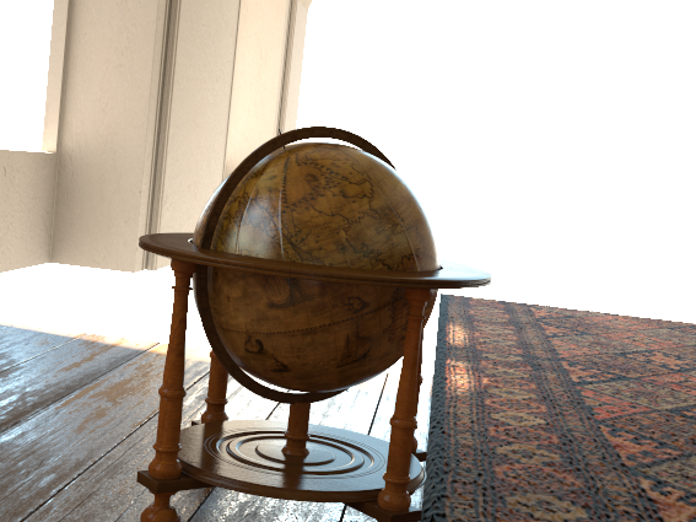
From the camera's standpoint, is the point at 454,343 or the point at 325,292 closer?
the point at 325,292

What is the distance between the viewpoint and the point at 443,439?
5.40 meters

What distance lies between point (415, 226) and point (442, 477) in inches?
56.3

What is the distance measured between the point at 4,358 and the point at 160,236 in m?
2.75

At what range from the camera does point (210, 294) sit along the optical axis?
3.69 metres

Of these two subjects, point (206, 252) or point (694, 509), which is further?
point (694, 509)

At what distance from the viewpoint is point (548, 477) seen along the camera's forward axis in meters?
4.89

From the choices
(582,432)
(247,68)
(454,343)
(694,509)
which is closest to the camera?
(694,509)

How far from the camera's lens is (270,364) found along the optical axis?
12.1 ft

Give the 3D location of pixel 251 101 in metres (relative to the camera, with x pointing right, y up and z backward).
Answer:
(-1.68, 2.77, -18.90)

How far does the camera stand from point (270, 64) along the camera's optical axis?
18822 millimetres

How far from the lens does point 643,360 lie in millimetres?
8796

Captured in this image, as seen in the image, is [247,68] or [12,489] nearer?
[12,489]

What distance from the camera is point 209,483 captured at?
362cm

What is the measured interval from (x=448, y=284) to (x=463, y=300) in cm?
835

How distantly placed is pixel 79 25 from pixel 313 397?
26.5 ft

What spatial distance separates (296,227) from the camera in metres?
3.54

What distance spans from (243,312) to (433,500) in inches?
50.0

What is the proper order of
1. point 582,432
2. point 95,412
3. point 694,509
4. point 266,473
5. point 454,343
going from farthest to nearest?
1. point 454,343
2. point 582,432
3. point 95,412
4. point 694,509
5. point 266,473

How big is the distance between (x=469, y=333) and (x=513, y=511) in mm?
4987

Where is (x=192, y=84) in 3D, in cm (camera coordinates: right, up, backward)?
(-178, 201, -1239)

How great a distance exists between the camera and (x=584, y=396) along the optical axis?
6950 mm

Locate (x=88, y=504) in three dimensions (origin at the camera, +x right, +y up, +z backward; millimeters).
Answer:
(-940, -882, -3927)
